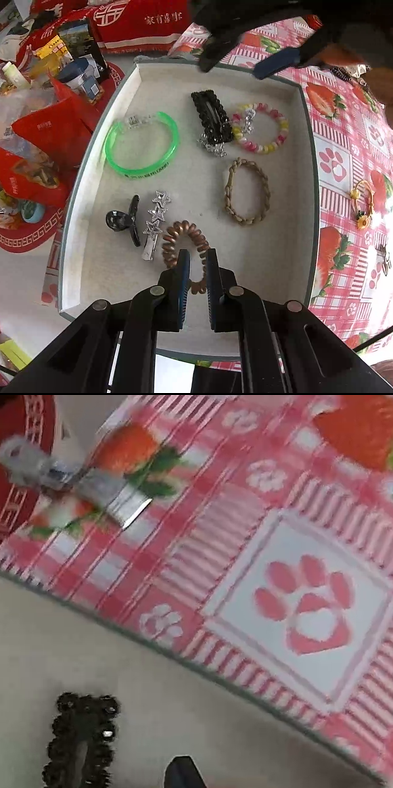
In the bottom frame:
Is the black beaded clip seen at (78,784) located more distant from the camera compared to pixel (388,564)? no
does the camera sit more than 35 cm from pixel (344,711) no
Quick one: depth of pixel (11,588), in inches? 6.3 in
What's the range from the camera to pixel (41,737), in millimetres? 161 mm
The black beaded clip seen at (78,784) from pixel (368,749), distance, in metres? 0.126 m
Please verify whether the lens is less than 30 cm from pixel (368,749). yes
